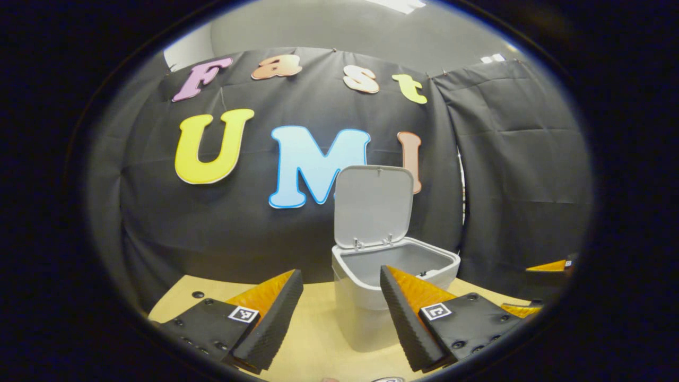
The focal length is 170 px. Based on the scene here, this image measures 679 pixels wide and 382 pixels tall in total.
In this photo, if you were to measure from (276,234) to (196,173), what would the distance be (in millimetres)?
419

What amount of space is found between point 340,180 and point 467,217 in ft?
2.87

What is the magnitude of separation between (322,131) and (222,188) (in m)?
0.47

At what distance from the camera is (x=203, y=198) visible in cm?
49.5

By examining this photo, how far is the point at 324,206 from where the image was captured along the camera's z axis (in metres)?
0.65

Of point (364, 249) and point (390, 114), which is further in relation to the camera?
point (390, 114)

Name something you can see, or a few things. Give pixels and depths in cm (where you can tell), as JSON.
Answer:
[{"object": "wooden desktop", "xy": [312, 350]}, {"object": "garbage bin", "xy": [371, 307], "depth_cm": 19.6}]

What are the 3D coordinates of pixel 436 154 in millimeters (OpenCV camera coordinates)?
(577, -278, 847)

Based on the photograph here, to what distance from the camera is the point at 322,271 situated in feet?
2.15

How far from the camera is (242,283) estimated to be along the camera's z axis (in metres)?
0.55

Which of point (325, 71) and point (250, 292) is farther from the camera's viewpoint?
point (325, 71)

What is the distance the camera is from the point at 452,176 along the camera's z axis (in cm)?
83.7

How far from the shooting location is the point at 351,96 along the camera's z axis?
0.70 metres

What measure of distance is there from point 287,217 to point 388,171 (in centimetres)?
40.0

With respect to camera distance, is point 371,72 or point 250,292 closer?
point 250,292

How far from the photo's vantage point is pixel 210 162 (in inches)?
19.64

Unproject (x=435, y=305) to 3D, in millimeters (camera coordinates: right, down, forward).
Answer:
(53, 67, 62)

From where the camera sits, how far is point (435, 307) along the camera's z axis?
6.0cm
